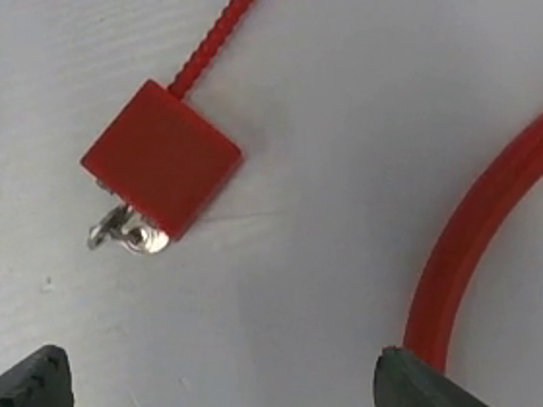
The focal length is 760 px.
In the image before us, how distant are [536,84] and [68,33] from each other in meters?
0.134

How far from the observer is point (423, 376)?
0.123m

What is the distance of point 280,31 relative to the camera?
0.220m

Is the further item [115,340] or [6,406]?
[115,340]

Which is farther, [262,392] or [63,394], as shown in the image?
[262,392]

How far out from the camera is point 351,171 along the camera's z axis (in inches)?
8.62

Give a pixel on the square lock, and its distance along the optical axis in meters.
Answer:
(165, 159), 0.202 meters

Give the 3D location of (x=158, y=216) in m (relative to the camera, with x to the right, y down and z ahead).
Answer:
(-0.030, 0.004, 0.200)

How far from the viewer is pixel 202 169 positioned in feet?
0.662

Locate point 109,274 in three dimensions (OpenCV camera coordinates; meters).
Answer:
(-0.048, 0.021, 0.221)

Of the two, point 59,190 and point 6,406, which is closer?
point 6,406

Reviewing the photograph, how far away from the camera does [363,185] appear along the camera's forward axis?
0.718ft

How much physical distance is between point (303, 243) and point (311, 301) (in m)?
0.017

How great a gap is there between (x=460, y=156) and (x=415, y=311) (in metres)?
0.046

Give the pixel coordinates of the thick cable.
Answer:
[516, 159]

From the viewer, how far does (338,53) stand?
21.9 centimetres

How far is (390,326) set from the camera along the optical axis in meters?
0.218

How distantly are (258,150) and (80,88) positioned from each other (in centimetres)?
5.5

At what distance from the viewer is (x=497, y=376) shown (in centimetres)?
21.7
